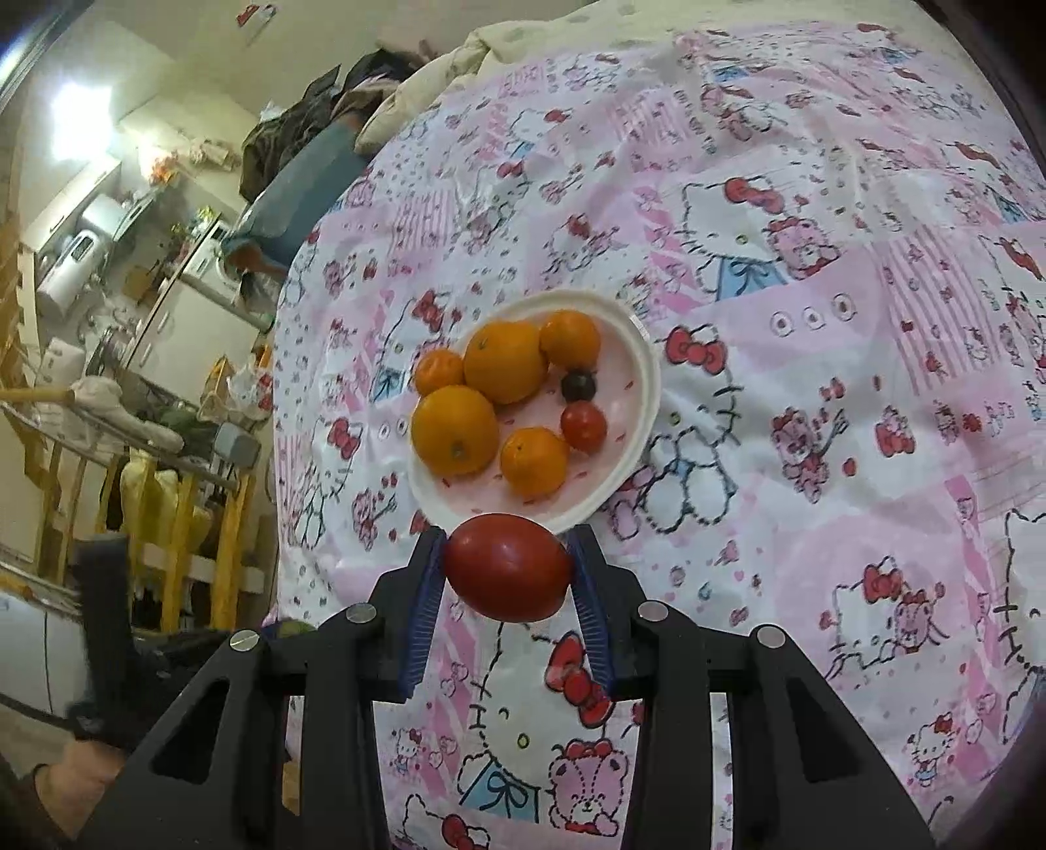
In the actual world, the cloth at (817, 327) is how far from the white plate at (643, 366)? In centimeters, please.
11.6
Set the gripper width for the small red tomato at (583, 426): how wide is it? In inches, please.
1.2
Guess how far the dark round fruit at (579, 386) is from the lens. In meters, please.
0.267
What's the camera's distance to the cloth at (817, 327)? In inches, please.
7.1
